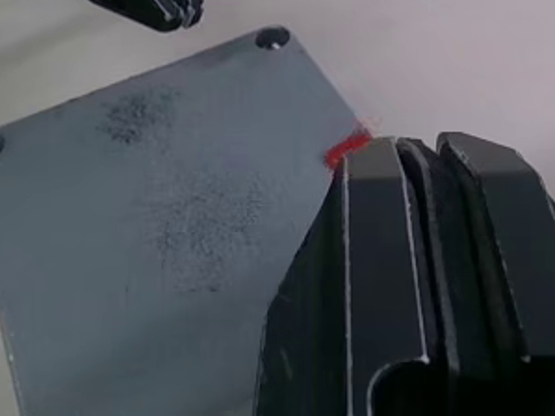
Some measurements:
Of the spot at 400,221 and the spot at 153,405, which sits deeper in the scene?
spot at 153,405

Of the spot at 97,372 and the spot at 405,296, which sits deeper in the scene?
spot at 97,372

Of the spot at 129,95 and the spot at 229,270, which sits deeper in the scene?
spot at 129,95

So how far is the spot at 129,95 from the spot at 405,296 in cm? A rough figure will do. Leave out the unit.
9

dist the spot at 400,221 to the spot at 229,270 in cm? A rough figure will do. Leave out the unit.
5

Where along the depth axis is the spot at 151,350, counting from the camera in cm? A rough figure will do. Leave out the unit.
11

